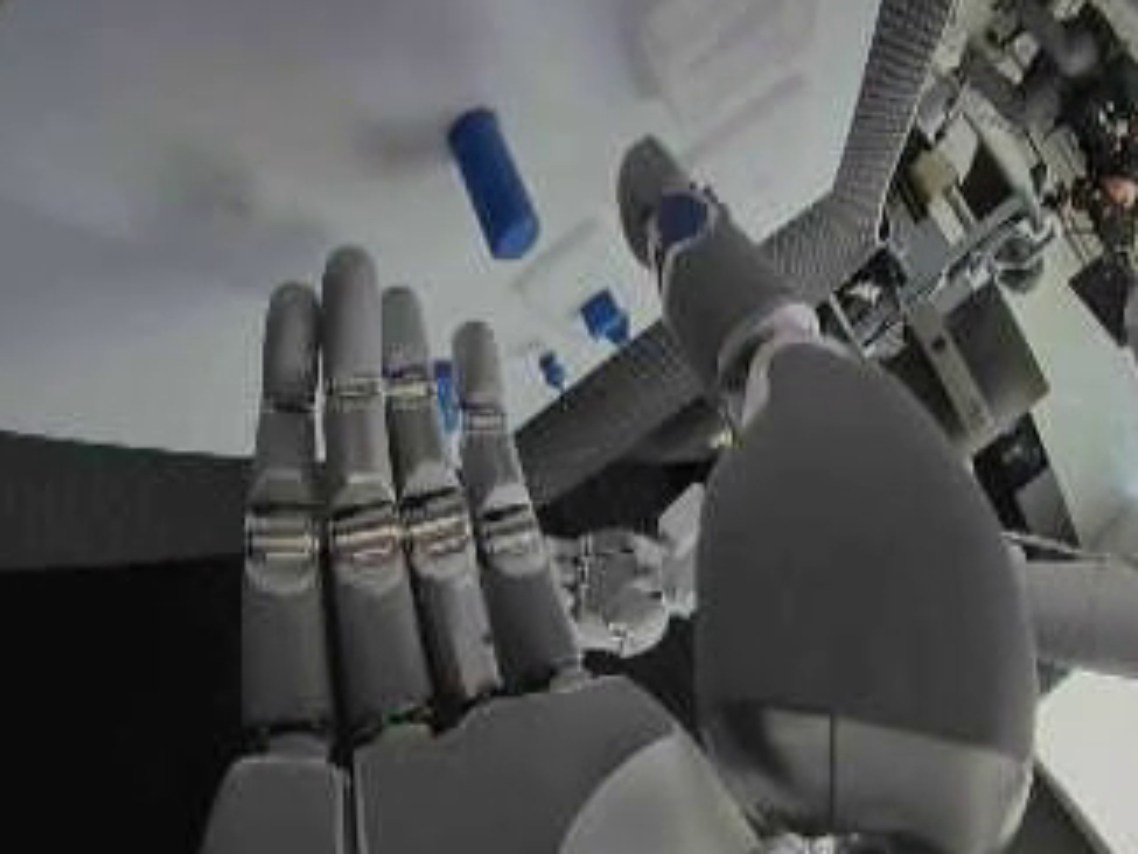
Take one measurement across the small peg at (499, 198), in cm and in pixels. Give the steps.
Real size ≈ 4.3 cm
Opposite edges: (466, 112), (521, 255)
Apparent size = √((521 − 466)² + (255 − 112)²) = 153 px
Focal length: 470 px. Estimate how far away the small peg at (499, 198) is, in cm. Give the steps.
Distance = focal length × real size ÷ apparent size = 470 × 4.3 ÷ 153 = 13.2 cm
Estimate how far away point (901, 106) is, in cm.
29.6
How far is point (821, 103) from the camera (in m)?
0.24
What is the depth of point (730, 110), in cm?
20.5
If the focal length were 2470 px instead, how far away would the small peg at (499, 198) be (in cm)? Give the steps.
Distance = focal length × real size ÷ apparent size = 2470 × 4.3 ÷ 153 = 69.4 cm
